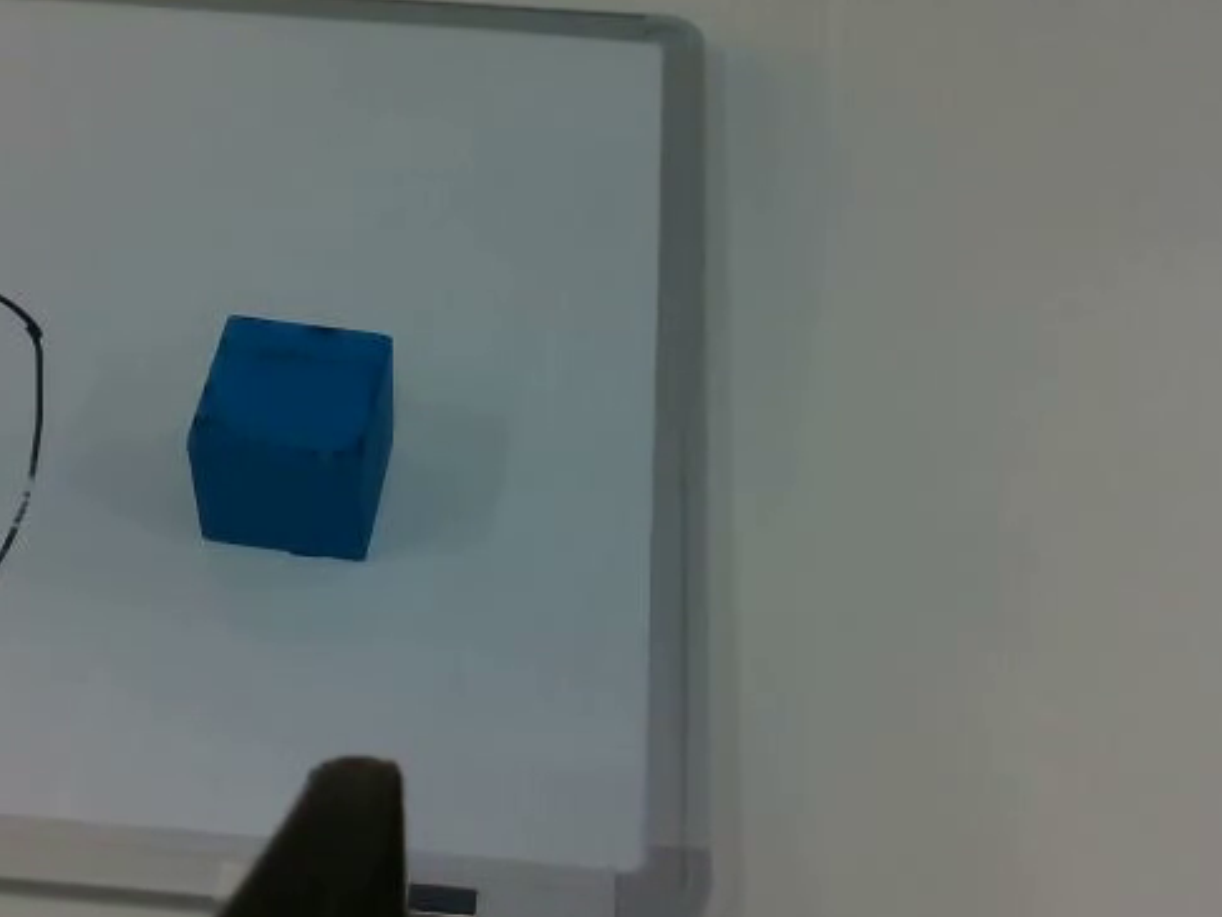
is the blue cube located at column 296, row 439 thinner than 10 centimeters across
Return JSON.
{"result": true}
Tell me the distance from the camera to the blue cube located at column 296, row 439. Answer in cm. Return JSON.
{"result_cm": 41.7}
